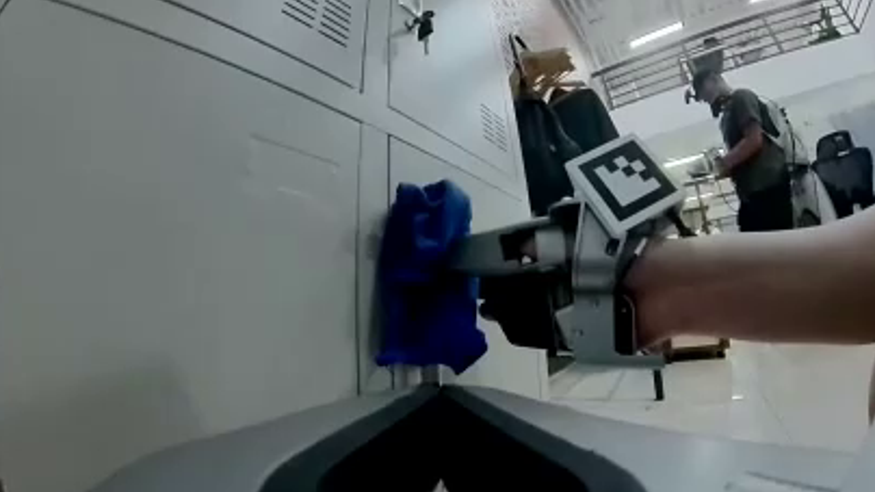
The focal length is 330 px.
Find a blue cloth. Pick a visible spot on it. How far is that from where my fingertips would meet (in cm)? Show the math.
Where the fingertips would meet: at (460, 380), depth ≈ 11.0 cm
Blue cloth: at (425, 302), depth ≈ 25.0 cm
Ahead = object depth − fingertip depth = 25.0 − 11.0 = 14.0 cm
Right of the fingertips ≈ -1.7 cm
Down from the fingertips ≈ 0.2 cm
Straight-line distance = √(ahead² + right² + down²) = √(14.0² + (-1.7)² + 0.2²) = 14.1 cm
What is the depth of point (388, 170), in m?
0.281
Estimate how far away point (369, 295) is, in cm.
23.5
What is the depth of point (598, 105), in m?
1.376
